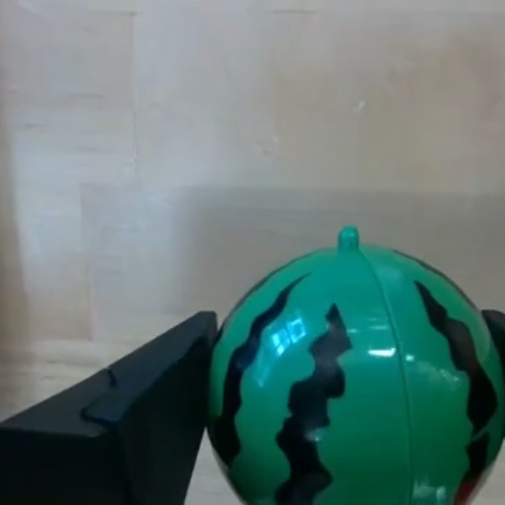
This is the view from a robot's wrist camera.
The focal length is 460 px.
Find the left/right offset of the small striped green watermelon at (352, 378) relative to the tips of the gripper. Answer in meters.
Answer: Estimate: 0.004 m left.
